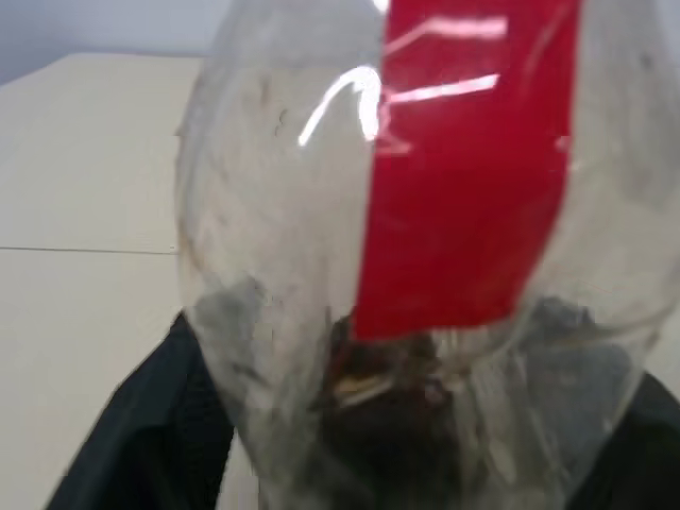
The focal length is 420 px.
### Find the distance between pixel (197, 379) and pixel (46, 261).
[1] 244 millimeters
[2] 68 millimeters
[3] 104 millimeters
[4] 159 millimeters
[4] 159 millimeters

### I want to know how far pixel (46, 261) is from the camera.
[1] 299 millimeters
[2] 112 millimeters
[3] 183 millimeters
[3] 183 millimeters

### Does pixel (197, 379) fall at a range of less than 37 millimeters from the camera?
[1] Yes
[2] No
[2] No

### Under 30 millimeters from the camera, pixel (170, 344)?
[1] No
[2] Yes
[1] No

